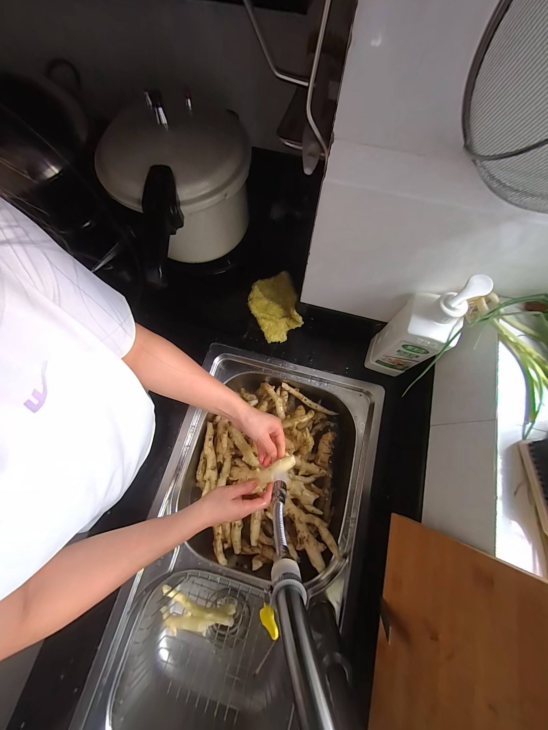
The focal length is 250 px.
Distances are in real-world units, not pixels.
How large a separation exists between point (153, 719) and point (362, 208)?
2.987ft

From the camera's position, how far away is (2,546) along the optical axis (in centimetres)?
21.4

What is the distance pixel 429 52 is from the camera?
0.187 metres

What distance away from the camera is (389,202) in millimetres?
287

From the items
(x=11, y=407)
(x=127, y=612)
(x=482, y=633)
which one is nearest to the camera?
(x=11, y=407)

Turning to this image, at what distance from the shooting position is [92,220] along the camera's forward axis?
2.109 feet

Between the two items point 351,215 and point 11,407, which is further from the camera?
point 351,215

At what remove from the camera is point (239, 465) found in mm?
554

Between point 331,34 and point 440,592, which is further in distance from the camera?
point 331,34

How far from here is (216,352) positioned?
58.3 cm

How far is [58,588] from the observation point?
0.950 feet

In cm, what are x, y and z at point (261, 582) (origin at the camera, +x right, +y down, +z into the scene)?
(-2.3, 41.1, 46.6)

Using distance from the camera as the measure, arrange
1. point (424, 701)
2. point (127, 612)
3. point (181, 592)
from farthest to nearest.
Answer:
1. point (181, 592)
2. point (127, 612)
3. point (424, 701)

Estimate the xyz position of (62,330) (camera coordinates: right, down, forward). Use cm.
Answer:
(-19.0, -3.1, 22.2)

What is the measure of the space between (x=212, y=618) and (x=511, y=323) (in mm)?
747

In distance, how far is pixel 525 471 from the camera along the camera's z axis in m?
0.297

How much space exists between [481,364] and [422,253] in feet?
0.687

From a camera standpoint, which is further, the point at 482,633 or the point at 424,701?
the point at 424,701

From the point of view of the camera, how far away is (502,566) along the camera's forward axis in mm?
255

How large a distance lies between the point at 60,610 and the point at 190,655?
0.420 metres

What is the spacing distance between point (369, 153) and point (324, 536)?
1.981 ft

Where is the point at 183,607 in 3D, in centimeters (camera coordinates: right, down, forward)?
(-19.1, 51.4, 52.4)

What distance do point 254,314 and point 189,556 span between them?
51.1 centimetres
